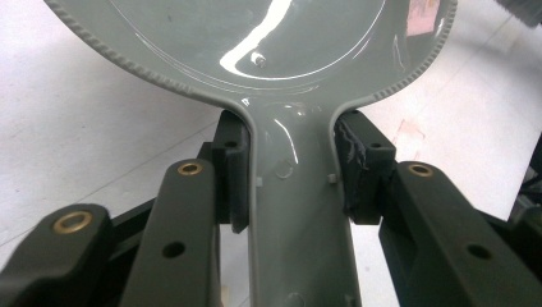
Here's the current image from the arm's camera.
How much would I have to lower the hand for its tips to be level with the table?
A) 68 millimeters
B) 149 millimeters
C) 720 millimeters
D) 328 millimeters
A
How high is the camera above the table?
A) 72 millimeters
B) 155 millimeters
B
